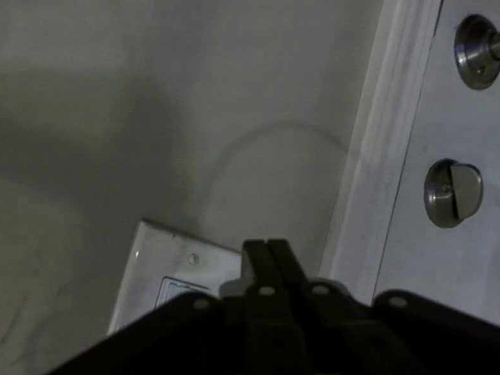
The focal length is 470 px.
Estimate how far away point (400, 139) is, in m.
0.379
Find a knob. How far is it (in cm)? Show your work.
Pixel: (454, 187)
Endpoints: (453, 161), (453, 226)
Apparent size = 226 - 161 = 65 px
True size ~ 5.9 cm
Depth = focal length * true size / apparent size = 470 * 5.9 / 65 = 42.7 cm
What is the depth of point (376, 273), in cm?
37.1
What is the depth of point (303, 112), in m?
0.338
